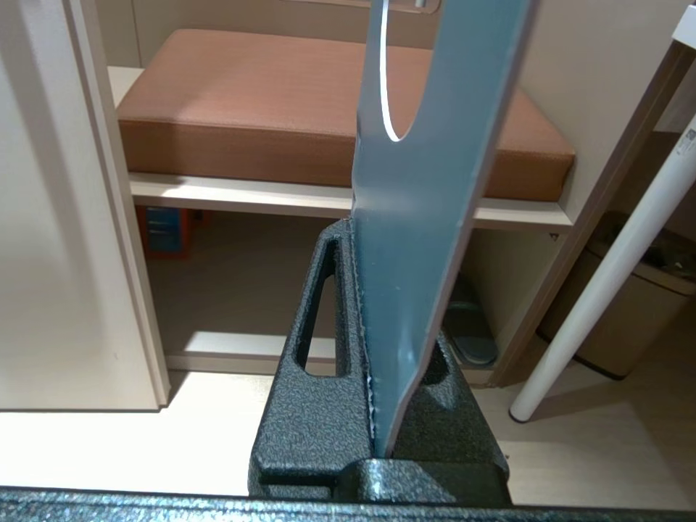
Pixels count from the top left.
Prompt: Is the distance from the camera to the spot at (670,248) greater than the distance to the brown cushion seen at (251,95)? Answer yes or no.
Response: Yes

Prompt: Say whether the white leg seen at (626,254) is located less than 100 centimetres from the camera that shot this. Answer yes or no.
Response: Yes

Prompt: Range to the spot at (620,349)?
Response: 103.2 centimetres

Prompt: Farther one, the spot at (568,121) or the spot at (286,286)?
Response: The spot at (286,286)

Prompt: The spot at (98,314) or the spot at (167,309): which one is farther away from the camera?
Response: The spot at (167,309)

